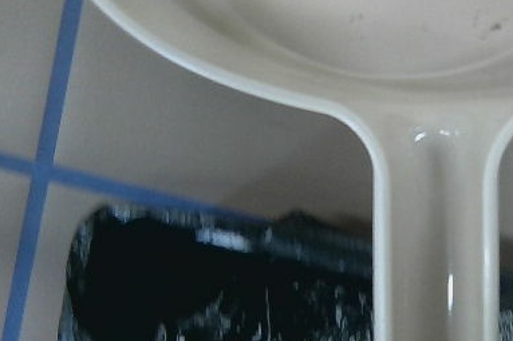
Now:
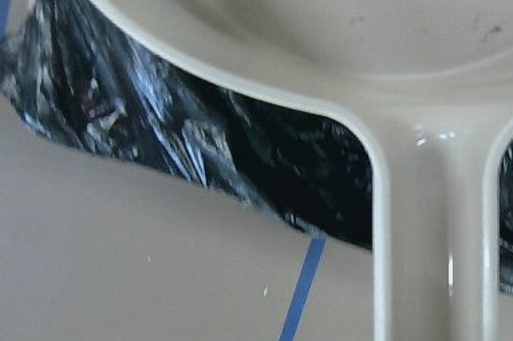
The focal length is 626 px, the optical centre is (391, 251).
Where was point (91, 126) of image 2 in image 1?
out of view
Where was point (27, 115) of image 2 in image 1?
out of view
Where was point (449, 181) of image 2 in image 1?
moved
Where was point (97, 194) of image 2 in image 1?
out of view
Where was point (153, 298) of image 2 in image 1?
out of view
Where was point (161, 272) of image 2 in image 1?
out of view
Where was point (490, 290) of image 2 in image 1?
moved
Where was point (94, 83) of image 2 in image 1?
out of view
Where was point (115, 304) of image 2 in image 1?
out of view
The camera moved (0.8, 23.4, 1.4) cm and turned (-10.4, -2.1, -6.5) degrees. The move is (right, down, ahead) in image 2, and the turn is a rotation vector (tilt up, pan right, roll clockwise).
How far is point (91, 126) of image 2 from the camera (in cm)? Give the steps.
Same point in image 1: out of view, so can't triangulate
Depth by eye: about 31.2 cm
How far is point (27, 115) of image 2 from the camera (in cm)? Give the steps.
Same point in image 1: out of view, so can't triangulate
Depth by eye: about 31.3 cm
